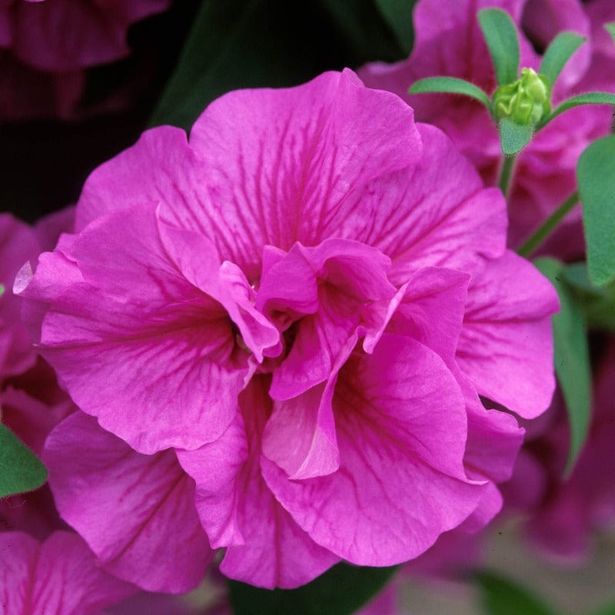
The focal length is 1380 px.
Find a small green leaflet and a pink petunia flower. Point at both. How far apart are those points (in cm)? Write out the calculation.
Small green leaflet: at (570, 357), depth ≈ 24.0 cm
Pink petunia flower: at (292, 332), depth ≈ 20.2 cm
Gap across the image ≈ 4.8 cm
Depth gap = 24.0 - 20.2 = 3.8 cm
Distance = sqrt(gap across the image^2 + depth gap^2) = sqrt(4.8^2 + 3.8^2) = 6.1 cm
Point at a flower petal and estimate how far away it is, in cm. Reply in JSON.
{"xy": [291, 160], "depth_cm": 19.8}
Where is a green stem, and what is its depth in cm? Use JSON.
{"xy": [548, 226], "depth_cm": 23.2}
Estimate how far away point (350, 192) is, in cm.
19.6
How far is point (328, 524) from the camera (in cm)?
19.2
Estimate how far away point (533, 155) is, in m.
0.239
